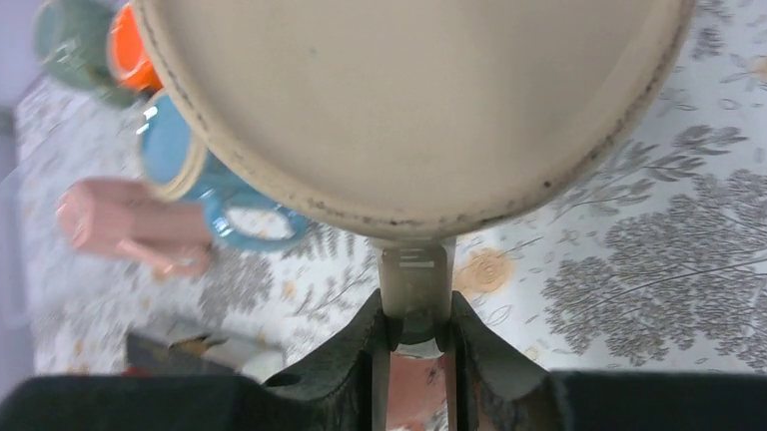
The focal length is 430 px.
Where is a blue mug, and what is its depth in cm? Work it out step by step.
Pixel: (188, 177)
Endpoints: (141, 126), (278, 249)
Size in the image = sqrt((278 - 141)**2 + (249 - 126)**2) = 184 px
Real size ~ 13.1 cm
Distance = focal length * real size / size in the image = 430 * 13.1 / 184 = 30.6 cm
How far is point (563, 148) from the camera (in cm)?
7.9
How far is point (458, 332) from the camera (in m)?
0.10
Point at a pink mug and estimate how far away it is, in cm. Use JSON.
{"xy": [118, 223], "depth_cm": 37.7}
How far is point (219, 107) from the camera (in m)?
0.08
